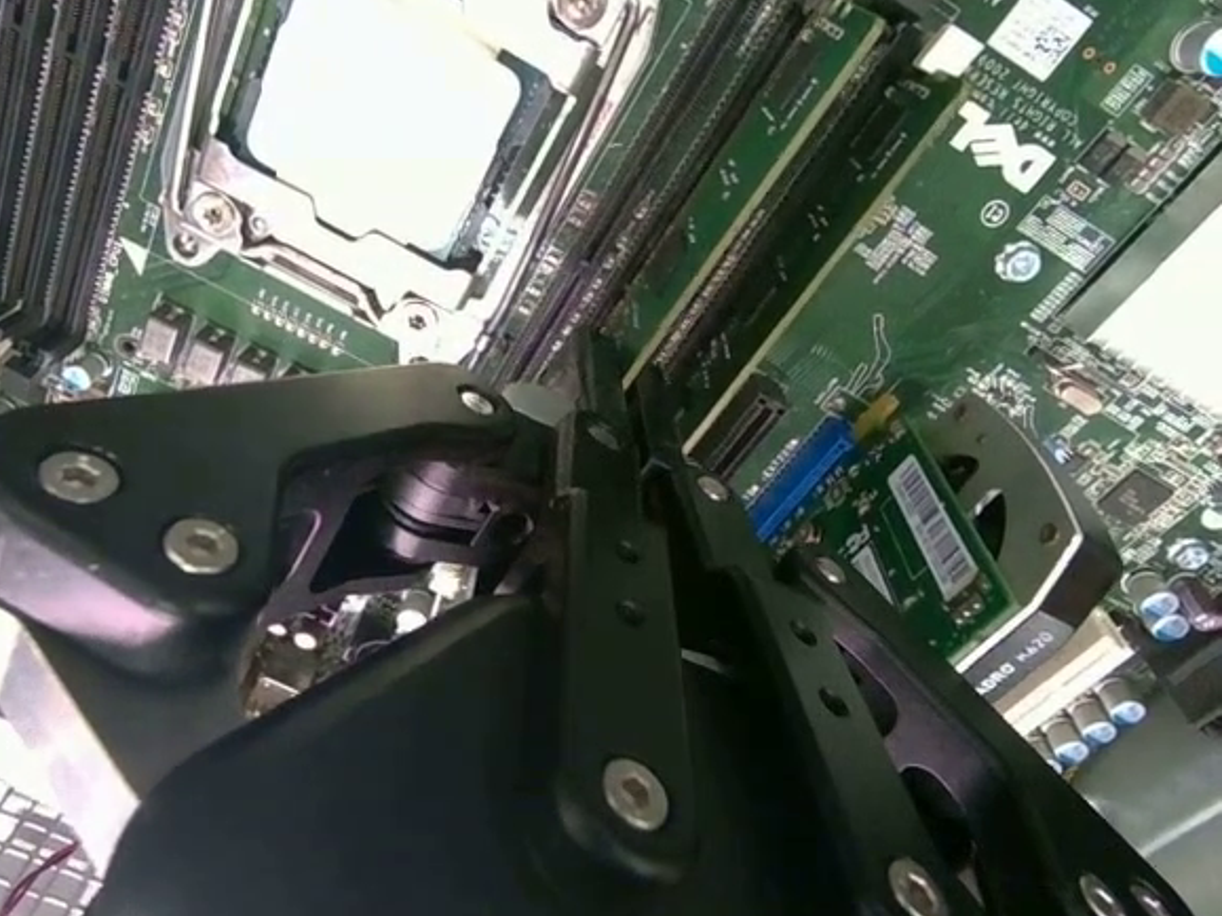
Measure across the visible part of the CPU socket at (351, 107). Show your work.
Actual size ~ 7.8 cm
Opposite edges: (188, 78), (591, 151)
Size in pixels = sqrt((591 - 188)**2 + (151 - 78)**2) = 410 px
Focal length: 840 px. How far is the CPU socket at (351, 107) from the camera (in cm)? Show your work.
Distance from the camera = focal length * actual size / size in pixels = 840 * 7.8 / 410 = 16.0 cm
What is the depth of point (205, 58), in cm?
15.5
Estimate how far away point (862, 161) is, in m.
0.140
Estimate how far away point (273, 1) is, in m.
0.147
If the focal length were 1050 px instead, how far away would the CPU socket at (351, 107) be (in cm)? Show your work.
Distance from the camera = focal length * actual size / size in pixels = 1050 * 7.8 / 410 = 20.0 cm
